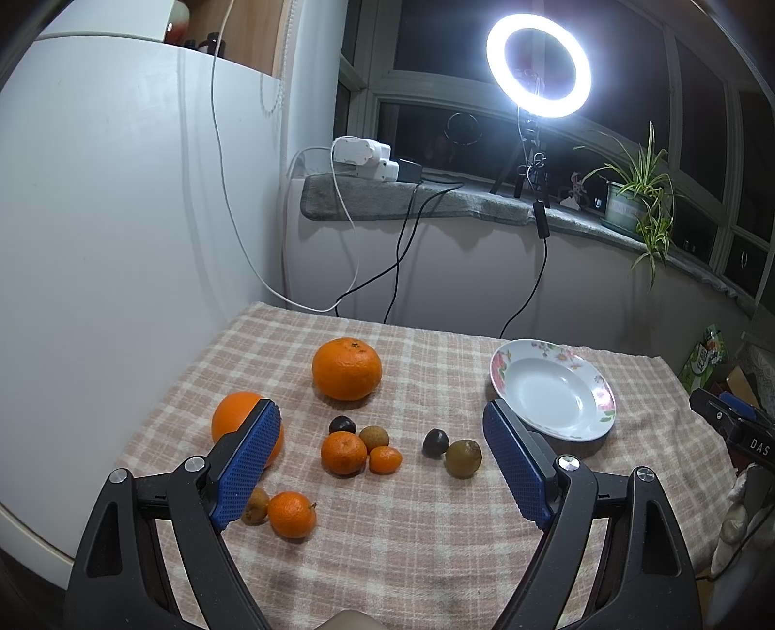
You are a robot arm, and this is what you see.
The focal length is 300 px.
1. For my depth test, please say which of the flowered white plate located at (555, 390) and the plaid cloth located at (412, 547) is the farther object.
the flowered white plate
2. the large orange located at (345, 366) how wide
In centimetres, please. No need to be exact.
roughly 7 cm
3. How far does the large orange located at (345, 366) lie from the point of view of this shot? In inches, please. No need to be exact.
roughly 12 in
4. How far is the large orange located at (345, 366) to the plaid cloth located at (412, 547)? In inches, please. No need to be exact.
roughly 7 in
